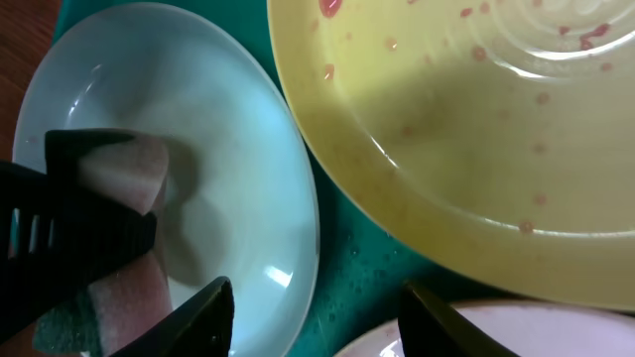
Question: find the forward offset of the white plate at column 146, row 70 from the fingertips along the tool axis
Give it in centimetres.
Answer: Around 10.3 cm to go.

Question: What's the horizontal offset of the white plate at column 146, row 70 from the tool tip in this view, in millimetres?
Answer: Approximately 89 mm to the left.

